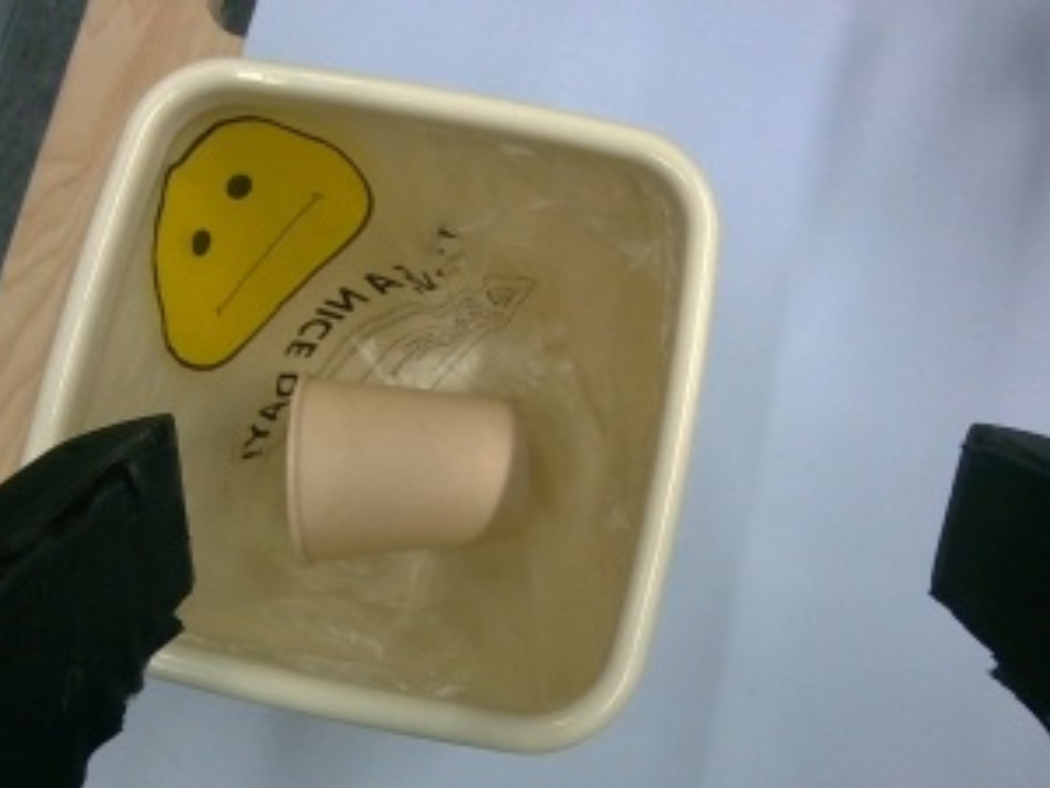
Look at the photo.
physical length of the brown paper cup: 8 cm
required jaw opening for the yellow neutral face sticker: 7 cm
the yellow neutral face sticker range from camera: 24 cm
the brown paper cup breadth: 6 cm
